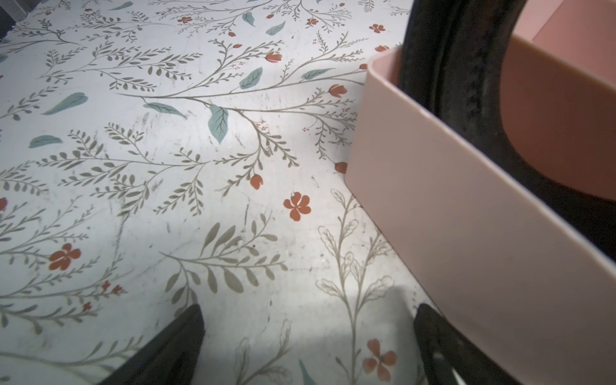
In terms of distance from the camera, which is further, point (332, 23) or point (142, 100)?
point (332, 23)

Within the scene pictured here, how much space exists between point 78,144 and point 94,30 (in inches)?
6.66

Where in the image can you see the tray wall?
(466, 216)

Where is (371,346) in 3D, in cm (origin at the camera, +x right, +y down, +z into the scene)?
(2.8, 6.3, 9.5)

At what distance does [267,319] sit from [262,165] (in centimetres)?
8.5

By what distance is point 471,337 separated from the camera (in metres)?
0.090

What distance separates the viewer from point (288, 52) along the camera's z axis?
0.686ft

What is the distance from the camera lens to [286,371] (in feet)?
0.301

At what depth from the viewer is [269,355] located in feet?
0.309

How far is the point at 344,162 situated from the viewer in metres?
0.145

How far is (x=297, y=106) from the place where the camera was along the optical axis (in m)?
0.172

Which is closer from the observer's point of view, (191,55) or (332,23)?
(191,55)

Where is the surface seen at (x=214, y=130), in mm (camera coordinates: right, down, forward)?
(-70, -43, 161)

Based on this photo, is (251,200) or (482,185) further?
(251,200)

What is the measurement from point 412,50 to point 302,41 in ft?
0.574

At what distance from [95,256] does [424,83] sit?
0.582 ft

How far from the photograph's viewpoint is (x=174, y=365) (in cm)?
8.0

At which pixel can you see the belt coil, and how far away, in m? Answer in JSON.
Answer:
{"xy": [450, 67], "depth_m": 0.075}

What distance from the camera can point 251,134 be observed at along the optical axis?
0.158 meters
